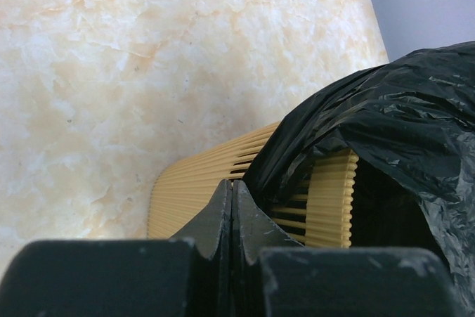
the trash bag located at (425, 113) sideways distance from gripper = right: 70 millimeters
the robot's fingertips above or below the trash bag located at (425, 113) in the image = below
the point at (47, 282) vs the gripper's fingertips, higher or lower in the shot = lower
